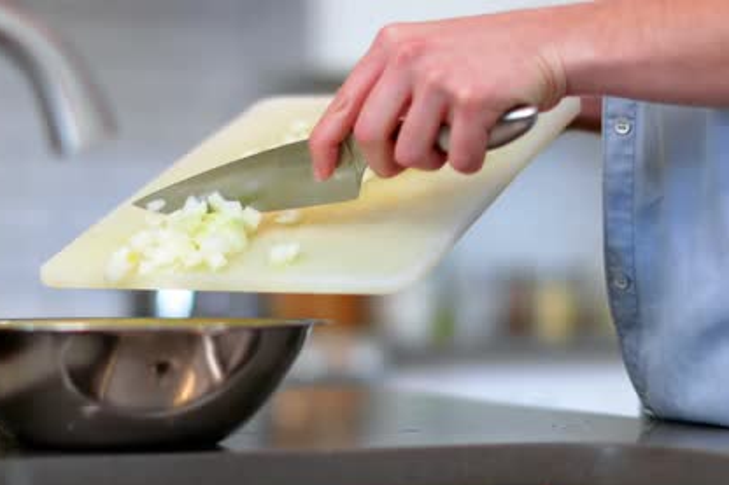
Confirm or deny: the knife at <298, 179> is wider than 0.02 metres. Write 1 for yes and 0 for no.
1

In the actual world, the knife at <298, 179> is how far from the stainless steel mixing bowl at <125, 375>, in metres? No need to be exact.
I get 0.3 metres.

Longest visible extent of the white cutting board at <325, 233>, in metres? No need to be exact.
0.4 metres.

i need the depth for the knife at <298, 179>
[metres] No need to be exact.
1.6 metres, roughly.

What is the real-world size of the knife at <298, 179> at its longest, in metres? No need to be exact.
Estimated 0.3 metres.

